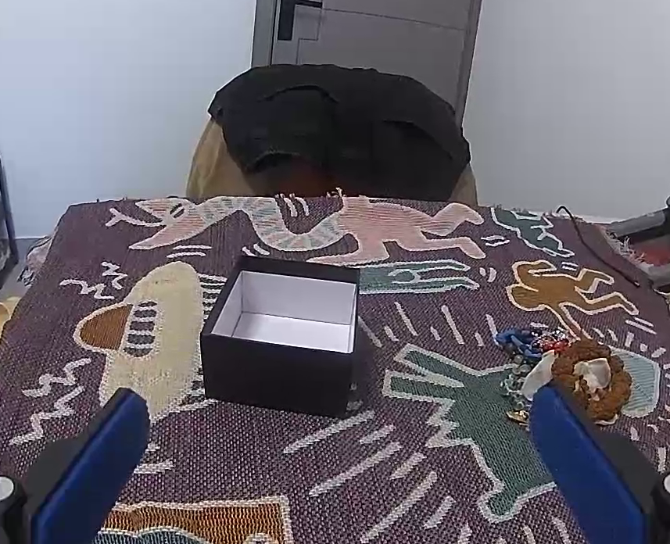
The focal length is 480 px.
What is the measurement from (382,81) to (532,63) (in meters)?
0.87

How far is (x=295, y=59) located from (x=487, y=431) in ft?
5.36

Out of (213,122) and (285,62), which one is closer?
(213,122)

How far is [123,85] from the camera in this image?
1.56 meters

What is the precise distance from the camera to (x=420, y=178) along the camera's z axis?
823 millimetres

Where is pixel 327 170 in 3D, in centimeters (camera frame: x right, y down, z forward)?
(-1.4, -17.6, 81.8)

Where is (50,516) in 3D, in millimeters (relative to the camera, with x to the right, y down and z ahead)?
(-50, 43, 65)

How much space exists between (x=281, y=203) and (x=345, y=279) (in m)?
0.26

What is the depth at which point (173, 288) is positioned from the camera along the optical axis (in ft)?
1.49

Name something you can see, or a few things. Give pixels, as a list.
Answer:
- open black box (282, 336)

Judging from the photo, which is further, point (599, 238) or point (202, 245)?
point (599, 238)

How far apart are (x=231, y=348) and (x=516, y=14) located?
1679mm

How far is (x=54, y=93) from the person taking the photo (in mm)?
1494

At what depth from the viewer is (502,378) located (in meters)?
0.39

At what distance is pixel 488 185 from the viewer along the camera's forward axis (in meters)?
1.78

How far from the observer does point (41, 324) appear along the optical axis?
1.201ft

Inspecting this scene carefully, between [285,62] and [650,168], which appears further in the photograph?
[285,62]

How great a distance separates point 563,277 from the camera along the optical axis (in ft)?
1.82
